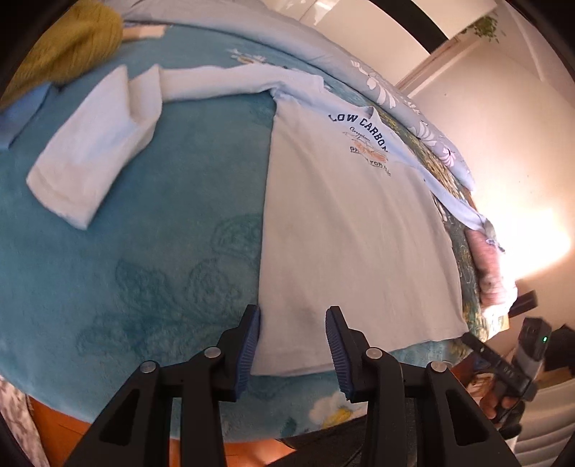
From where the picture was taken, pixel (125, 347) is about 81 mm away.
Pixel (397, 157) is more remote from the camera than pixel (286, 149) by 164 mm.
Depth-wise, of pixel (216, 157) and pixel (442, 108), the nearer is pixel (216, 157).
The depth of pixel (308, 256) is 159 mm.
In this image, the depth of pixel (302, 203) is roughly 176 mm.
